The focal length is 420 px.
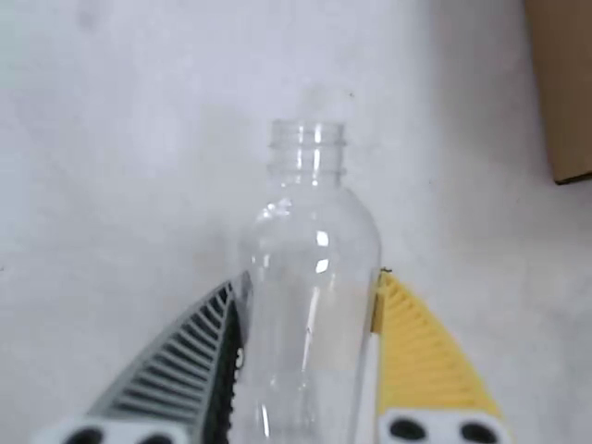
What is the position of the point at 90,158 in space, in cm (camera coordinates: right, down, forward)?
(-8.1, -2.5, 16.4)

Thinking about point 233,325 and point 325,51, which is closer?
point 233,325

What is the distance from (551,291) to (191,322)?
119 millimetres

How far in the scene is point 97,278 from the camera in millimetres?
160

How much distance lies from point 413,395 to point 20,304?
0.495ft

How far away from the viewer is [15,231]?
0.166m

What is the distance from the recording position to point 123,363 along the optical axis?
15.7cm

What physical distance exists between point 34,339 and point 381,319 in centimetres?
13.3

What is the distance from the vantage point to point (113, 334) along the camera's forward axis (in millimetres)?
158

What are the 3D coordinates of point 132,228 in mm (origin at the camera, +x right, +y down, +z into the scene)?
(-63, 2, 160)

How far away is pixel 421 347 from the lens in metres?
0.112

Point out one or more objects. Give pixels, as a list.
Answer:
- held bottle [310,213]

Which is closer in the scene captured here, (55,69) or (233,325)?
(233,325)

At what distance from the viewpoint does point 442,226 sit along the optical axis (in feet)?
0.482

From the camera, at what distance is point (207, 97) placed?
160 millimetres

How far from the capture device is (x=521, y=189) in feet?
0.476

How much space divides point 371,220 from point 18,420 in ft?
0.509
